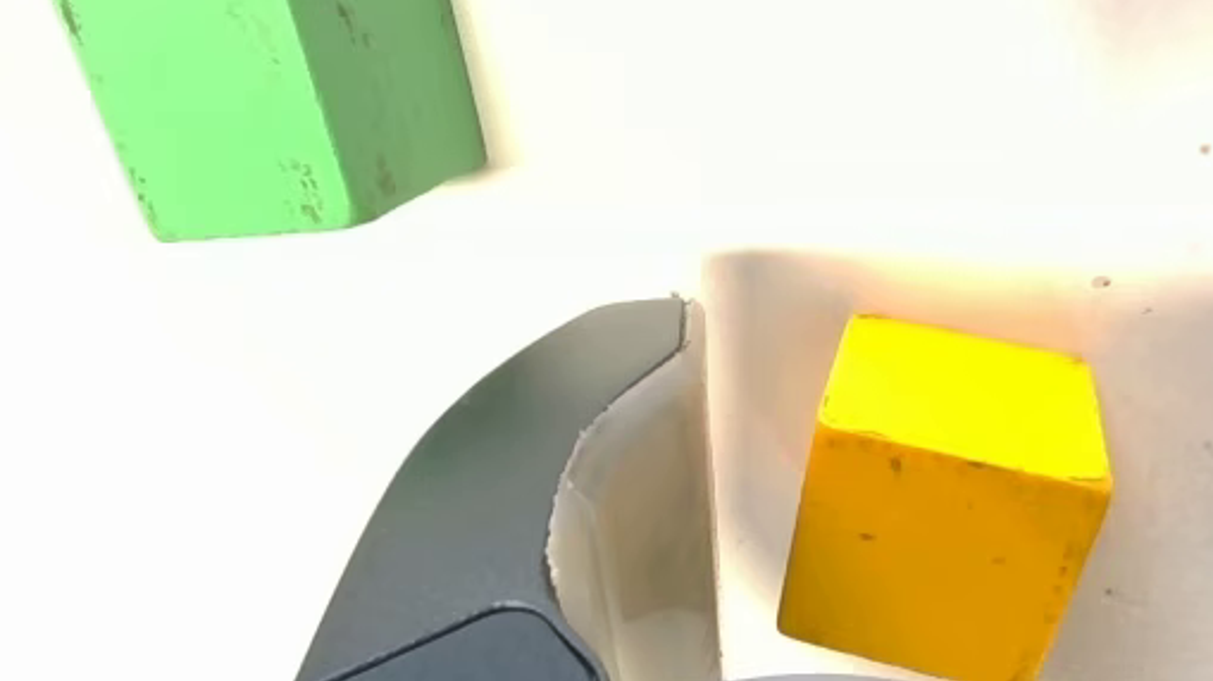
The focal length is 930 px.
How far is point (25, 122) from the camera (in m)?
0.191
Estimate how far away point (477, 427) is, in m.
0.093
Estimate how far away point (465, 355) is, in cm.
18.8
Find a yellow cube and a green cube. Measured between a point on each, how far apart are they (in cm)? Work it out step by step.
Yellow cube: at (956, 489), depth ≈ 11.7 cm
Green cube: at (275, 67), depth ≈ 12.4 cm
Offset in the image plane ≈ 10.6 cm
Depth offset = 12.4 − 11.7 = 0.7 cm
Straight-line distance = √(offset in the image plane² + depth offset²) = √(10.6² + 0.7²) = 10.6 cm
